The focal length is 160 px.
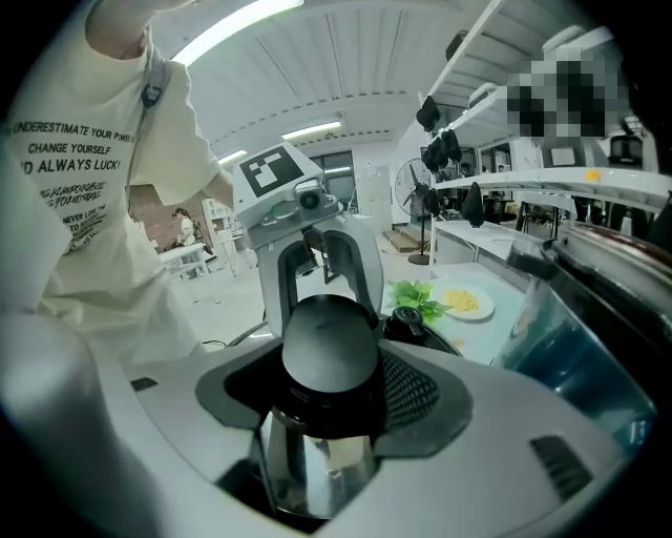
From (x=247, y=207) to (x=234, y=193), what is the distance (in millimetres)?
24

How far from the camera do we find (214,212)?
4.155 metres

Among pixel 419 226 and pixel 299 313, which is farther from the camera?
pixel 419 226

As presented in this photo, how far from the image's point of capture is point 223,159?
2.937 m

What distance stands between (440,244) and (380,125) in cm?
333.4

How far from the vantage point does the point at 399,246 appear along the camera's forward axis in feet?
9.129

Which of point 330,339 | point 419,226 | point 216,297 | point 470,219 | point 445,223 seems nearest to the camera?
point 330,339

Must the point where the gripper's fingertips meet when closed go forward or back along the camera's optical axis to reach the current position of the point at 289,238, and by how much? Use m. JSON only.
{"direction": "forward", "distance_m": 0.046}

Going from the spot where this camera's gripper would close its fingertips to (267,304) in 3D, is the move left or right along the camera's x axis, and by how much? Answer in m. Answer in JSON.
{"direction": "left", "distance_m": 0.049}

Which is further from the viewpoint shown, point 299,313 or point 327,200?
point 327,200

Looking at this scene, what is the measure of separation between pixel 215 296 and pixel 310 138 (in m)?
4.413

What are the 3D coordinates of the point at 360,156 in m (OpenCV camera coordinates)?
(0.781, -3.060, 3.945)

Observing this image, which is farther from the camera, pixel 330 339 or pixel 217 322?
pixel 217 322

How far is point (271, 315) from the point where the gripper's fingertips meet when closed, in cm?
4.7

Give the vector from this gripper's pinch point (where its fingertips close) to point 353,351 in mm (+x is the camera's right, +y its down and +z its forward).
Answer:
(18, -7, -29)

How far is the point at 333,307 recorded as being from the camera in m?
0.103

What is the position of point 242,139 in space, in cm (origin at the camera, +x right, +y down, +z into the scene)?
(-202.6, -279.2, 270.5)

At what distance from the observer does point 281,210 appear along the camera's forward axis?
148mm

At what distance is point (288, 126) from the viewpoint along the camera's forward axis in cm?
266.6

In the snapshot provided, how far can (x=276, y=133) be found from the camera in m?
2.843

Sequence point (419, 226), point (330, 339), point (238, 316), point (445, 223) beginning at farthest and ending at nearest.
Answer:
point (419, 226)
point (238, 316)
point (445, 223)
point (330, 339)

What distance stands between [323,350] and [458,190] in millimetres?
5919

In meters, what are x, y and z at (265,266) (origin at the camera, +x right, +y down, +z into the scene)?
(-0.063, 0.002, 0.141)

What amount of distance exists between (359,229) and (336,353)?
112 millimetres

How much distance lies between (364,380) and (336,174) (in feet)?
16.907

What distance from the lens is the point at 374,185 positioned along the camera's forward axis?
12.685 ft

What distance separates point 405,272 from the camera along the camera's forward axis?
1994 mm
